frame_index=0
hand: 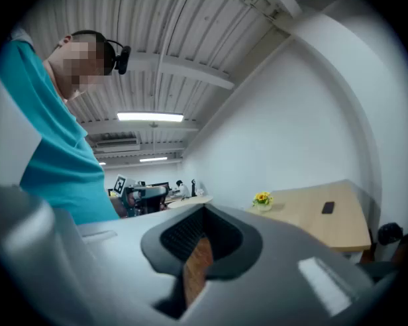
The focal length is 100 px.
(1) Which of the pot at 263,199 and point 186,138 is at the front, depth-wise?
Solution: pot at 263,199
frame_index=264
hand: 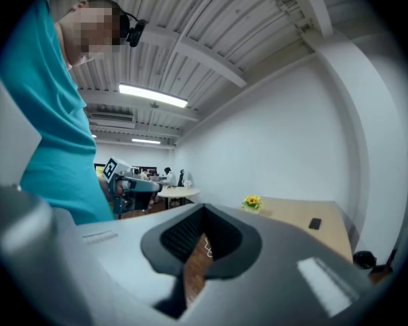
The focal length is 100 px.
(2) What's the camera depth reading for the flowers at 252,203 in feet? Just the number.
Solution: 2.6
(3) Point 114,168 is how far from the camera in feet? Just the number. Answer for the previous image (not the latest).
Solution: 13.9
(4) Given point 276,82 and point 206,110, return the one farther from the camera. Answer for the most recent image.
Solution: point 206,110
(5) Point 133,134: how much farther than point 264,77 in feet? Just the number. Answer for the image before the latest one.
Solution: 6.3
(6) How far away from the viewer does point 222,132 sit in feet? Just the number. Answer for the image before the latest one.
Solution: 7.5
